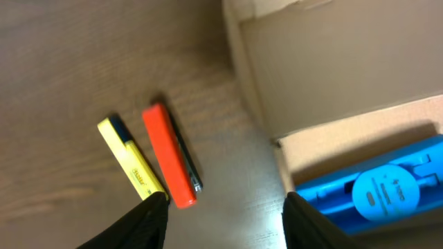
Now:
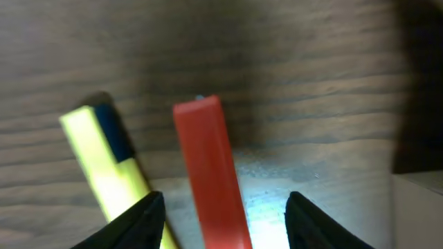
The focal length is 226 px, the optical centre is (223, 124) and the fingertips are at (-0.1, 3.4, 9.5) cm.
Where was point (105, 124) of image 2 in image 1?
[116, 126]
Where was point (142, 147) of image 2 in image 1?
[136, 136]
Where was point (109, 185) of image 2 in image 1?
[122, 155]
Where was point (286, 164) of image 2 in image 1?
[210, 133]
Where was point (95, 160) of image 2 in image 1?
[114, 145]
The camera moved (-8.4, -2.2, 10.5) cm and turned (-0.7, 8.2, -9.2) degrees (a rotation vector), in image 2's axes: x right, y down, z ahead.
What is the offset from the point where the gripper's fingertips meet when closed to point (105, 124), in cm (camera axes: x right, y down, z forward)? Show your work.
In image 1: (116, 126)
Lens distortion: small
With the camera's turn undone = (116, 126) rotated by (0.7, -8.2, 9.2) degrees = (75, 102)
Disparity in x = 75 - 105 = -30 px
Pixels from centre = 75 - 223 = -148 px
Depth = (focal length * move right - pixels from centre * move ahead) / disparity = (226 * (-8.4) - (-148) * 10.5) / (-30) = (-1898.4 - (-1554)) / (-30) = -344.4 / (-30) = 11.5 cm
Right of the camera = (x - centre x) * depth / focal length = (105 - 223) * 11.5 / 226 = -6.0 cm
Down from the camera = (y - centre y) * depth / focal length = (124 - 124) * 11.5 / 226 = 0.0 cm
Offset = (right, down, depth) - fingertips = (-6.0, 0.0, 11.5) - (-0.1, 3.4, 9.5) = (-5.9, -3.4, 2.0) cm
Would closing now pinch that exact spot? no
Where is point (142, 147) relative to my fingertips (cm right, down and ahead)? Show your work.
In image 1: (136, 136)
Lens distortion: small
With the camera's turn undone = (136, 136) rotated by (0.7, -8.2, 9.2) degrees = (96, 116)
Disparity in x = 96 - 142 = -46 px
Pixels from centre = 96 - 223 = -127 px
Depth = (focal length * move right - pixels from centre * move ahead) / disparity = (226 * (-8.4) - (-127) * 10.5) / (-46) = (-1898.4 - (-1333.5)) / (-46) = -564.9 / (-46) = 12.3 cm
Right of the camera = (x - centre x) * depth / focal length = (142 - 223) * 12.3 / 226 = -4.4 cm
Down from the camera = (y - centre y) * depth / focal length = (147 - 124) * 12.3 / 226 = 1.3 cm
Offset = (right, down, depth) - fingertips = (-4.4, 1.3, 12.3) - (-0.1, 3.4, 9.5) = (-4.3, -2.1, 2.8) cm
Would closing now pinch that exact spot? no
